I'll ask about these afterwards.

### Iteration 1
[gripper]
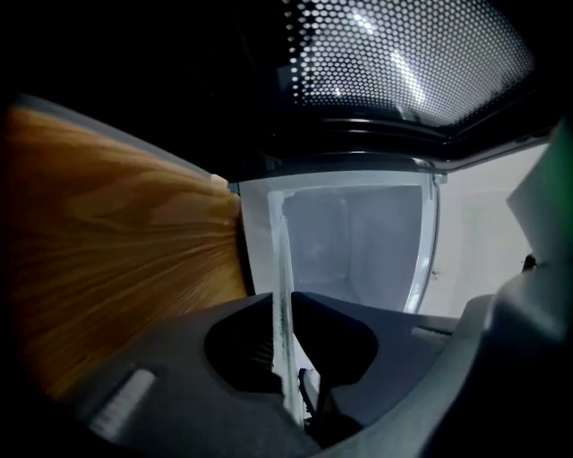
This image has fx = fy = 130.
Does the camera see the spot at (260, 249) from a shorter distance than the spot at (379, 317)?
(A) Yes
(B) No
(B) No


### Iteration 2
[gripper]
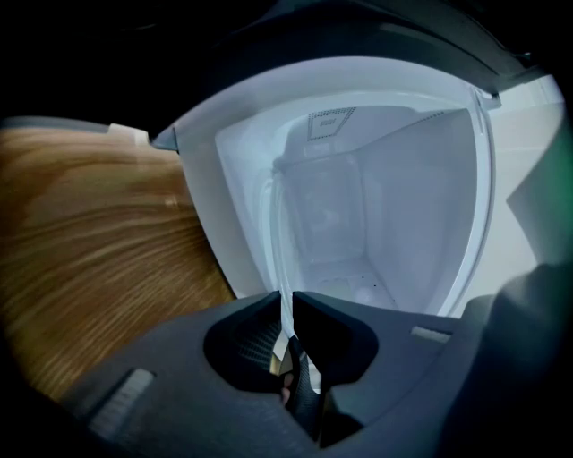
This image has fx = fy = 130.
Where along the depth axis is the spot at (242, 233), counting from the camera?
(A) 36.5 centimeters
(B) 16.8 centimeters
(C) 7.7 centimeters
(C) 7.7 centimeters

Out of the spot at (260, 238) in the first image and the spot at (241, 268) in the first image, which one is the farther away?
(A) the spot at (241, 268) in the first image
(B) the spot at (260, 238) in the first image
(A) the spot at (241, 268) in the first image

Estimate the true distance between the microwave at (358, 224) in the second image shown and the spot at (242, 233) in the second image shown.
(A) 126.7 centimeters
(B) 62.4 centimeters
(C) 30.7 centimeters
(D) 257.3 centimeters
(C) 30.7 centimeters

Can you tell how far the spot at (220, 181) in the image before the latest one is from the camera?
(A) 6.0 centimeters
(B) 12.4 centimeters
(B) 12.4 centimeters

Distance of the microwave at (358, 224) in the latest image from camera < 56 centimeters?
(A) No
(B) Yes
(B) Yes

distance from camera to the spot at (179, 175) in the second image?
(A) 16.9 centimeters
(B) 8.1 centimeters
(B) 8.1 centimeters

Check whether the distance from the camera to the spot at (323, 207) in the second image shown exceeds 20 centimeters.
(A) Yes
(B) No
(A) Yes

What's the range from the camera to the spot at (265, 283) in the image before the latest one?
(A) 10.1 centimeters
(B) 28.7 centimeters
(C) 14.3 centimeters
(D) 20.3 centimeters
(C) 14.3 centimeters

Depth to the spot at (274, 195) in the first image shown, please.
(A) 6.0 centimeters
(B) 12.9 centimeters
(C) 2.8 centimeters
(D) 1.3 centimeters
(B) 12.9 centimeters

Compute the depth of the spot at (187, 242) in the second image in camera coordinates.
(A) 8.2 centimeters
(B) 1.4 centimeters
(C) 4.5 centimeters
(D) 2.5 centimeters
(A) 8.2 centimeters

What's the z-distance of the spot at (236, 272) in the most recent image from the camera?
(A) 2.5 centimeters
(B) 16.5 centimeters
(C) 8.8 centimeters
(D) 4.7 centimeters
(C) 8.8 centimeters

